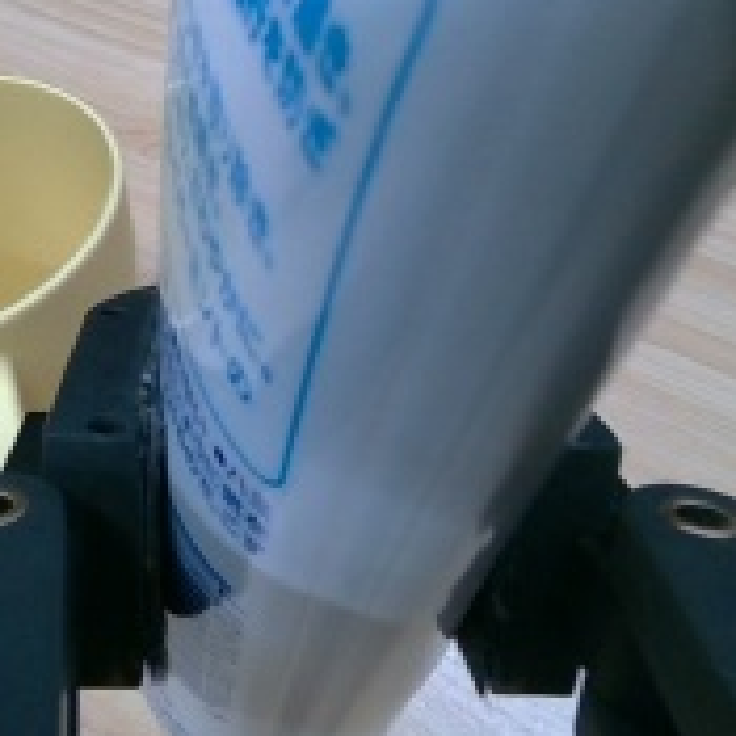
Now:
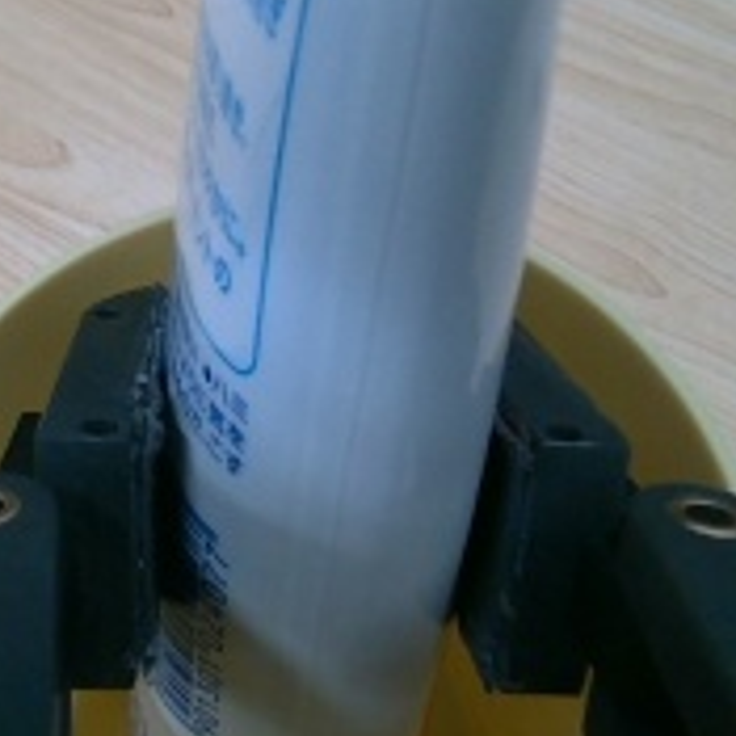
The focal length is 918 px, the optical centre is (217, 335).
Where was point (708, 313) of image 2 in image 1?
hidden
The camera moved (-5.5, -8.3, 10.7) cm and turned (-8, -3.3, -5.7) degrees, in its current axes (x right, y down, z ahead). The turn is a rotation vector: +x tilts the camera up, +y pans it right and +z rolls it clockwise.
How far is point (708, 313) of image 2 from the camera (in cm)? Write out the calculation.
Match in image 1: hidden, so can't triangulate
Depth ≈ 21.3 cm
